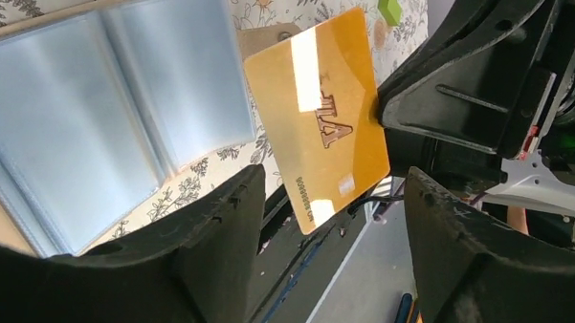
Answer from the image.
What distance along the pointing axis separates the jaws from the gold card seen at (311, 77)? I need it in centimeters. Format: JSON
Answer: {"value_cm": 3.1}
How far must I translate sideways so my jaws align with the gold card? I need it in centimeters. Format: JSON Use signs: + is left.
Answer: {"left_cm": 0.8}
